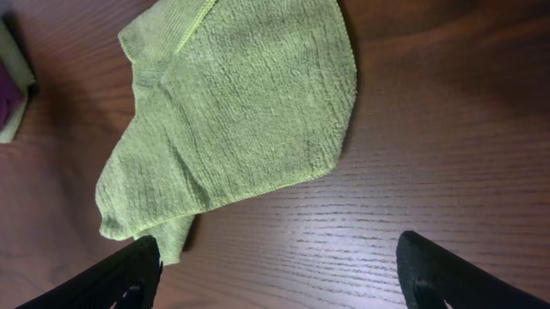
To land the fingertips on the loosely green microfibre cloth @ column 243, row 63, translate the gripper two centimetres to the left, five centimetres up and thirteen centimetres forward.
